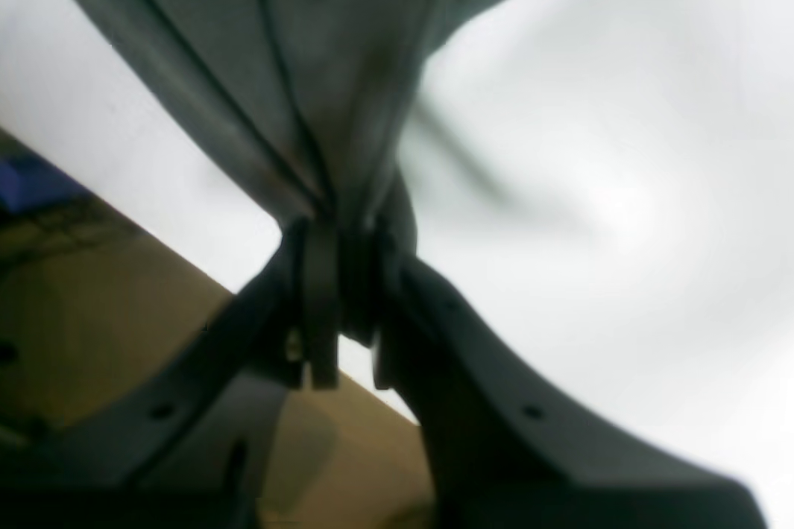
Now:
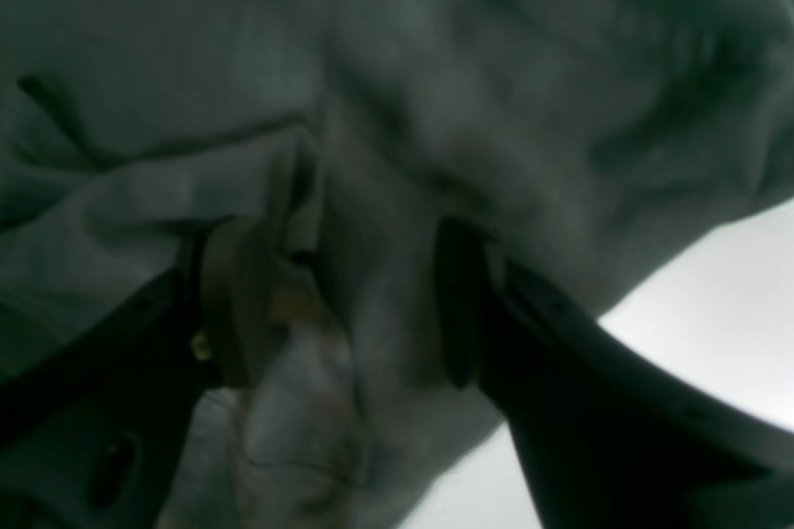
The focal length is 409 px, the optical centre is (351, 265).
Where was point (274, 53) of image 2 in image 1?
out of view
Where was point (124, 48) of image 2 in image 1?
out of view
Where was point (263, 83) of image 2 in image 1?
out of view
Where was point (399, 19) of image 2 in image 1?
out of view
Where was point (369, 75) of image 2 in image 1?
out of view
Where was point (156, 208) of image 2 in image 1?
out of view
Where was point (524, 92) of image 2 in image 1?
out of view
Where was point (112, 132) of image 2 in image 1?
out of view
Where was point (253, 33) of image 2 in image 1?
out of view
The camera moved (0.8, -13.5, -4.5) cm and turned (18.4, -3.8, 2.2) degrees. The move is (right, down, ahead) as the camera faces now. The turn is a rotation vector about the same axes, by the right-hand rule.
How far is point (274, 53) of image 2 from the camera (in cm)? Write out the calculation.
Match in image 1: out of view, so can't triangulate
Estimated depth ≈ 11.0 cm
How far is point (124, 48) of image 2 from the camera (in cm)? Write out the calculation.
Match in image 1: out of view, so can't triangulate
Estimated depth ≈ 11.7 cm
